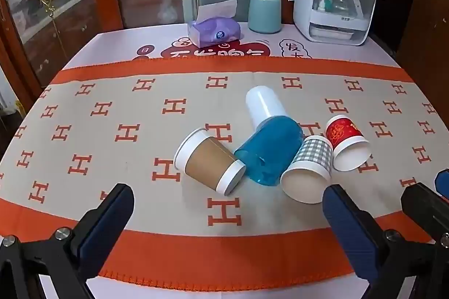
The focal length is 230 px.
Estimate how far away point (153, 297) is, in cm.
21.1
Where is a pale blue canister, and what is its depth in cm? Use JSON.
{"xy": [265, 11], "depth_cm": 64.5}
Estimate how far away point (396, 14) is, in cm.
175.1
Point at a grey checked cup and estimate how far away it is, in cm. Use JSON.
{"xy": [307, 172], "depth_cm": 27.3}
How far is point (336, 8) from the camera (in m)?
0.582
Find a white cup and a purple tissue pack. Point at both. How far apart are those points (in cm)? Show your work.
White cup: at (265, 103), depth ≈ 37.9 cm
Purple tissue pack: at (215, 32), depth ≈ 61.1 cm
Gap in the image plane ≈ 24.7 cm
Depth gap = 61.1 - 37.9 = 23.2 cm
Total distance = sqrt(gap in the image plane^2 + depth gap^2) = sqrt(24.7^2 + 23.2^2) = 33.9 cm
